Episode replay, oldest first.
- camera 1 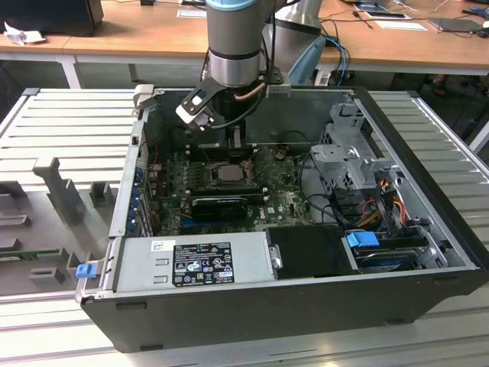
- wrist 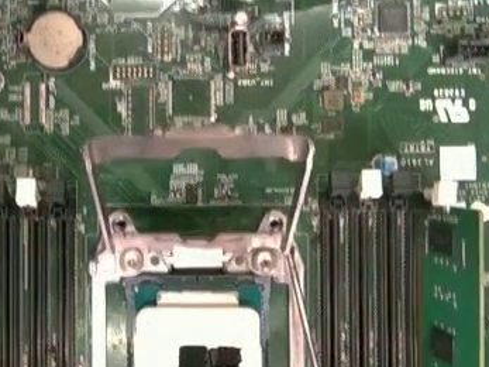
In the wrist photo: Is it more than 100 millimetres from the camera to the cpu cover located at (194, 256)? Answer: Yes
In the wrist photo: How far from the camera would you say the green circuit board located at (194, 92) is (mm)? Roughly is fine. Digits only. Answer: 201
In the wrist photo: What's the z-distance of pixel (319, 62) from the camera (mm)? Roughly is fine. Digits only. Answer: 206
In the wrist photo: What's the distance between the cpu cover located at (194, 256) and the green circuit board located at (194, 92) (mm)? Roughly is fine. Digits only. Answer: 58
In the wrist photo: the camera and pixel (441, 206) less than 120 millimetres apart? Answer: No
